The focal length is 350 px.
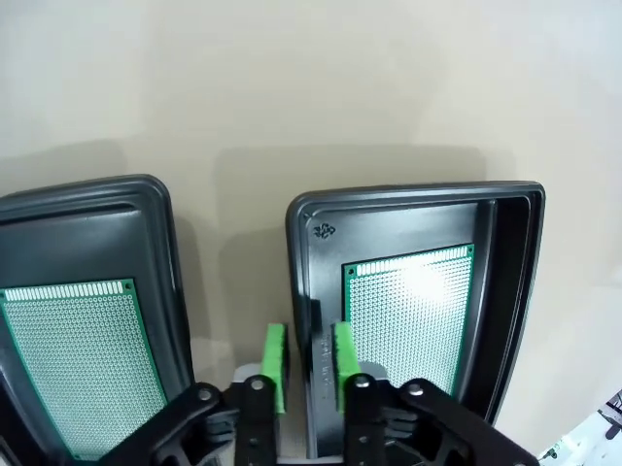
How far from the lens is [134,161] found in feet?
0.42

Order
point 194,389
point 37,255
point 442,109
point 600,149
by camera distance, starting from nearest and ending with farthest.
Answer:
point 194,389, point 37,255, point 442,109, point 600,149

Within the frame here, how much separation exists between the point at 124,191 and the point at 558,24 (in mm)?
283

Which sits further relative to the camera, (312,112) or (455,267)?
(455,267)

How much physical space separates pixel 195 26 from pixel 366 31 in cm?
7.7

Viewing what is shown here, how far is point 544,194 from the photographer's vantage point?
5.55 inches

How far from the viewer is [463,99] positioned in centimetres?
16.3

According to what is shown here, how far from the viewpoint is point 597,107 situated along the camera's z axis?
19.7 cm

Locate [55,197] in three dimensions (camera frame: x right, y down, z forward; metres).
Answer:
(-0.088, -0.014, 0.098)

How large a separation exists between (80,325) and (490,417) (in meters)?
0.25

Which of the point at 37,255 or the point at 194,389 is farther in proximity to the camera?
the point at 37,255

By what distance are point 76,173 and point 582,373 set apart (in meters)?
0.48

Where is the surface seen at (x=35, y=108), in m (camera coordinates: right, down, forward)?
(-0.119, -0.056, 0.109)

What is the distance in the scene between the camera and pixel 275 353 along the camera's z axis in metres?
0.12

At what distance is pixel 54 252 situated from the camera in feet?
0.41

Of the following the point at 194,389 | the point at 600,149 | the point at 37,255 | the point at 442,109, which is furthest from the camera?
the point at 600,149

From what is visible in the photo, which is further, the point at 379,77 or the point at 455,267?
the point at 455,267

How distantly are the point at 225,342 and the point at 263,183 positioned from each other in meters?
0.08

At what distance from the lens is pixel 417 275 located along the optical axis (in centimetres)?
16.1

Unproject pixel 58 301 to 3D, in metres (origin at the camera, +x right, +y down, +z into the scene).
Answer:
(-0.117, 0.030, 0.131)

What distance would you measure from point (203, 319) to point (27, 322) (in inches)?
3.68

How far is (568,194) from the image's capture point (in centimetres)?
20.6

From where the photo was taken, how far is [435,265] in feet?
0.53
